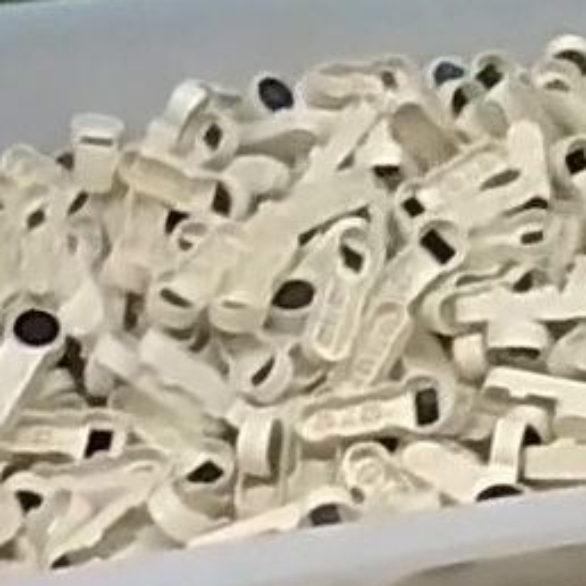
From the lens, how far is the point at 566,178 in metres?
0.535

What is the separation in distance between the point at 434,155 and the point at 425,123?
1.2 centimetres

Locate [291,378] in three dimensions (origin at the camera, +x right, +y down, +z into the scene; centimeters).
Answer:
(0.0, 2.7, 47.6)

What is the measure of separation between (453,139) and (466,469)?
0.472 ft

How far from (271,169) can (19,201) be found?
8.9 cm

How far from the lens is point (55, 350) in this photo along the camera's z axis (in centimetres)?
48.3

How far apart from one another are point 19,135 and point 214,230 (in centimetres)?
10.7

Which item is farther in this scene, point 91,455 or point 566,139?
point 566,139

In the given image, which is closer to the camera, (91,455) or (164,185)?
(91,455)

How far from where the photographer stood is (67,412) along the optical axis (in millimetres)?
476

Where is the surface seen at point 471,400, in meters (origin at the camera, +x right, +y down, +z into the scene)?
(0.058, 0.035, 0.474)

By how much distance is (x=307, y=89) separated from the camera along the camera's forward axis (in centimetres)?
55.1

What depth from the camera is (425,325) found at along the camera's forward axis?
0.496m

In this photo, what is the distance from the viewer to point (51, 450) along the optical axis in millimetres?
470

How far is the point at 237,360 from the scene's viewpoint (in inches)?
18.81

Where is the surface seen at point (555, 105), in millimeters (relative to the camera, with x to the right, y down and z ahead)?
(99, -71, 554)

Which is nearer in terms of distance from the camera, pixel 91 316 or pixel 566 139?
pixel 91 316

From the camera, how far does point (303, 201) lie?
51.9 centimetres

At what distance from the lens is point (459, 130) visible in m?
0.546

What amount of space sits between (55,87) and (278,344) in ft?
0.510

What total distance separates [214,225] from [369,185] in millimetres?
58
